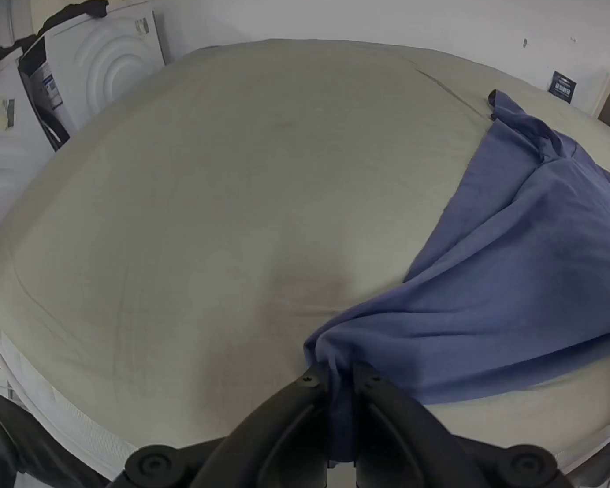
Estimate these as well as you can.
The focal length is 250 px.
the spot at pixel (x=448, y=151) camera range (m): 0.227
depth reading for the spot at pixel (x=221, y=79) (m): 0.420
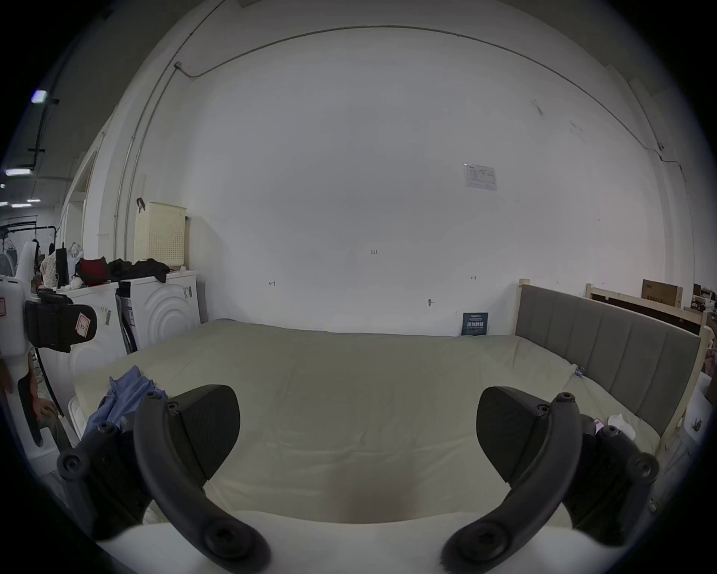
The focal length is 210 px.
the spot at pixel (x=294, y=290) camera range (m): 1.288
depth reading for the spot at pixel (x=342, y=234) (m): 1.217
